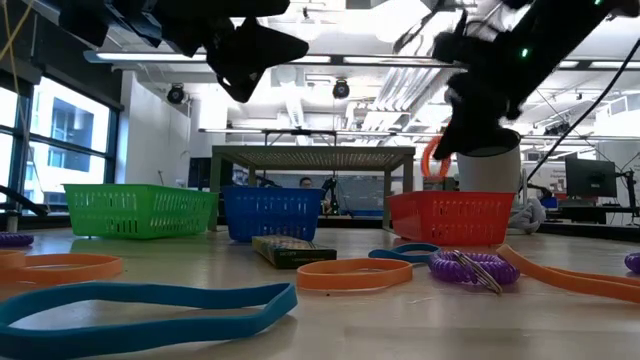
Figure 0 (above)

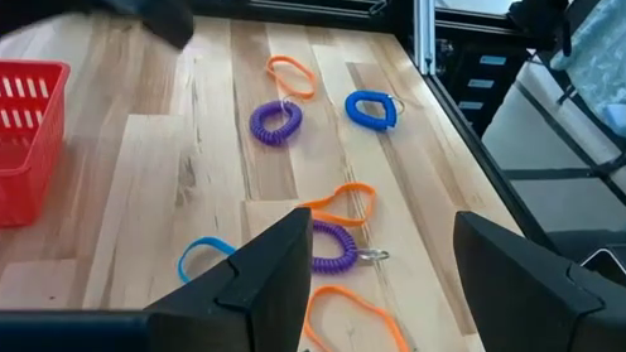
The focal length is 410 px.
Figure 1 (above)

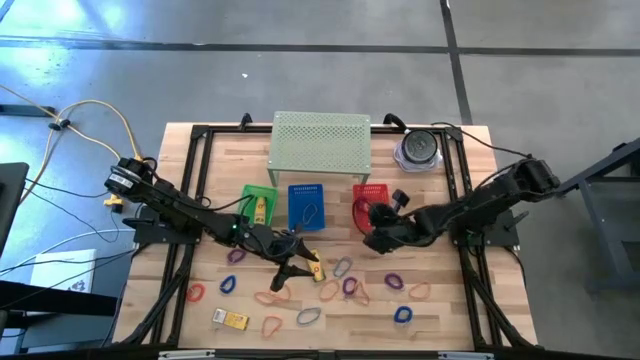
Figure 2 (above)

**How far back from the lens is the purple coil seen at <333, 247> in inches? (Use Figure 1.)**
Looks like 11.4 inches.

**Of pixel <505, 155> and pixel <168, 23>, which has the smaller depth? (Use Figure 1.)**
It looks like pixel <168, 23> is nearer.

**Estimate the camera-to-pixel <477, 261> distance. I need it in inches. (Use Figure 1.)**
The camera is 3.5 inches from pixel <477, 261>.

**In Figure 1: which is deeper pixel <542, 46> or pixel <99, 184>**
Looks like pixel <542, 46>.

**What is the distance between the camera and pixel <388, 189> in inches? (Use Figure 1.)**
Looks like 13.5 inches.

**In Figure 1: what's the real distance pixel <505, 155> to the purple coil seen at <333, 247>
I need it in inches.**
That's roughly 73.0 inches.

